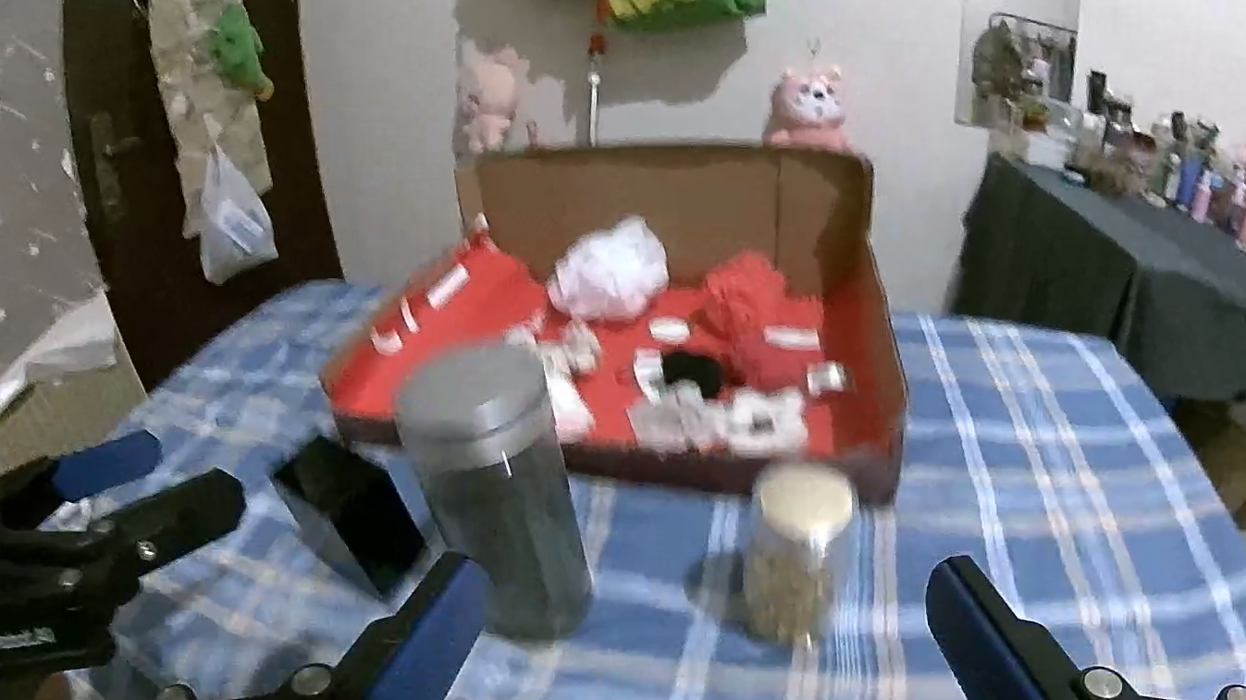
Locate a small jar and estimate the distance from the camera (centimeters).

795,552, 20.0 cm

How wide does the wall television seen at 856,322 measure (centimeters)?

No wall television visible

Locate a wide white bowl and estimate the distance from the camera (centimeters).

No wide white bowl in this image

